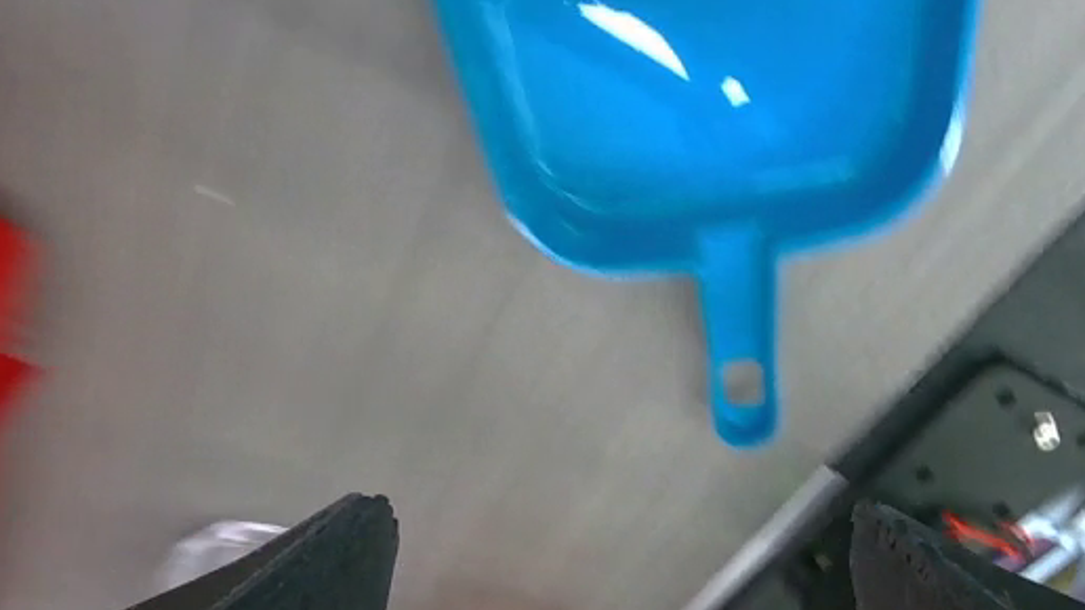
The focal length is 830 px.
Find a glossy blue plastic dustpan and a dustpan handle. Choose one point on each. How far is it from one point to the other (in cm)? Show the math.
Glossy blue plastic dustpan: at (715, 87), depth ≈ 21.1 cm
Dustpan handle: at (734, 255), depth ≈ 22.8 cm
Gap across the image ≈ 4.1 cm
Depth gap = 22.8 - 21.1 = 1.7 cm
Total distance = √(gap across the image² + depth gap²) = √(4.1² + 1.7²) = 4.4 cm
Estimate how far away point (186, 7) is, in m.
0.19
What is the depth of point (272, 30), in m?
0.20
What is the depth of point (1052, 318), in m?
0.27
